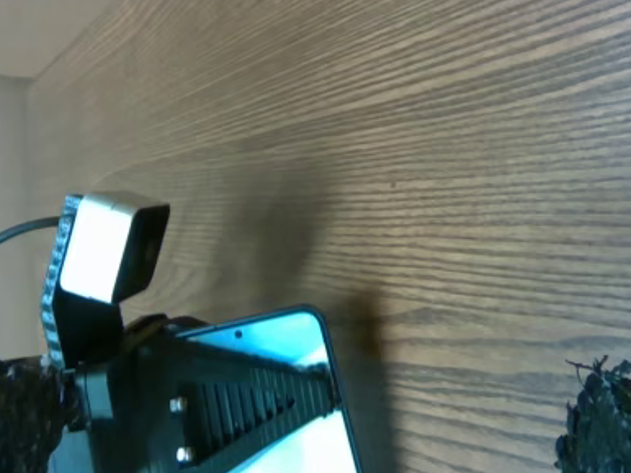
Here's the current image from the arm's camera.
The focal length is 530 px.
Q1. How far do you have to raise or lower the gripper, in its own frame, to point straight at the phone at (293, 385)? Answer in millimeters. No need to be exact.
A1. Down: 92 millimeters.

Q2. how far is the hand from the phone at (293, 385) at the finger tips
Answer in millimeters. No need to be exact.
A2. 136 millimeters.

